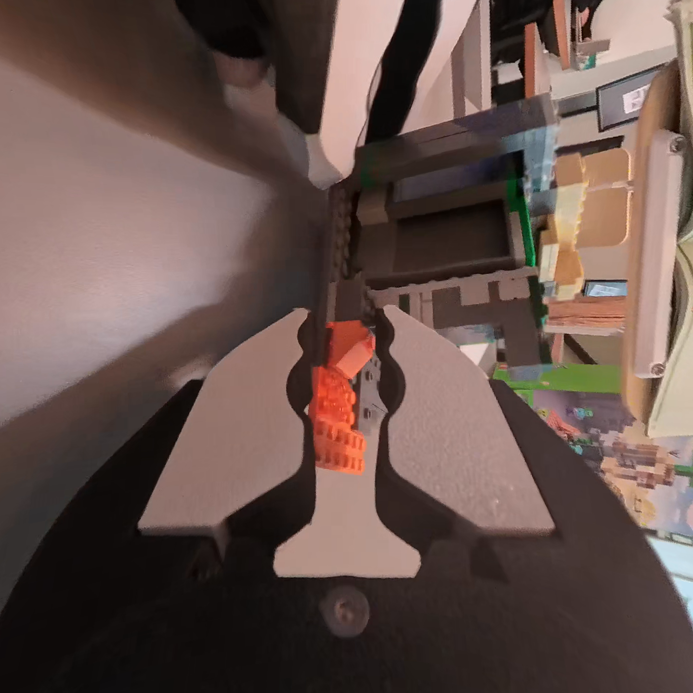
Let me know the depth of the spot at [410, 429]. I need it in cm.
8.1 cm.
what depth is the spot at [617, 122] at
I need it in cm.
219.2 cm.
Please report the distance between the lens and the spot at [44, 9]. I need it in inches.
3.4 in.
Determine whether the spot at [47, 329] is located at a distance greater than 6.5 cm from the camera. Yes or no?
Yes.
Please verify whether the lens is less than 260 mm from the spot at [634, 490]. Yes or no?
No.
